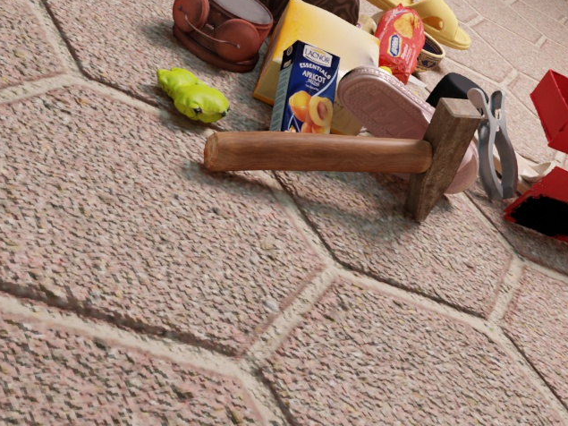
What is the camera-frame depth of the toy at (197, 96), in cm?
90.3
